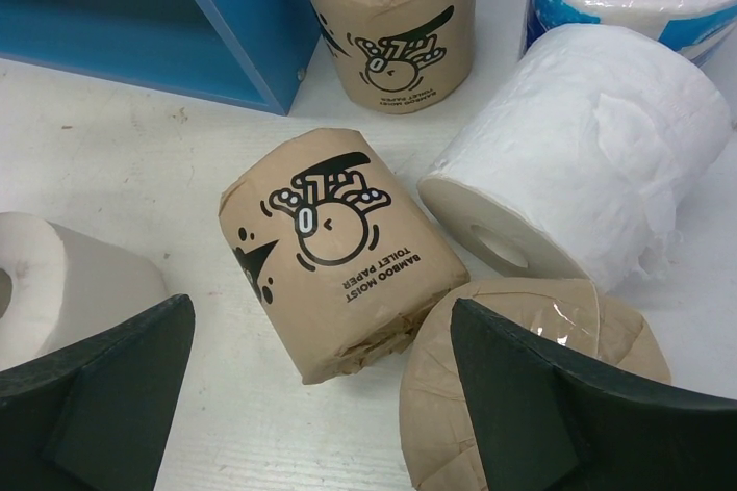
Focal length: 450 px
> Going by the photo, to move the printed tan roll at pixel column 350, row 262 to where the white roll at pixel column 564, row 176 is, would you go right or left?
Right.
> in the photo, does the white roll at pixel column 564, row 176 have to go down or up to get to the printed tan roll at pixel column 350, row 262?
Down.
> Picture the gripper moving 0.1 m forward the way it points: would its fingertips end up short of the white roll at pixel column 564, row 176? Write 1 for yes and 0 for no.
0
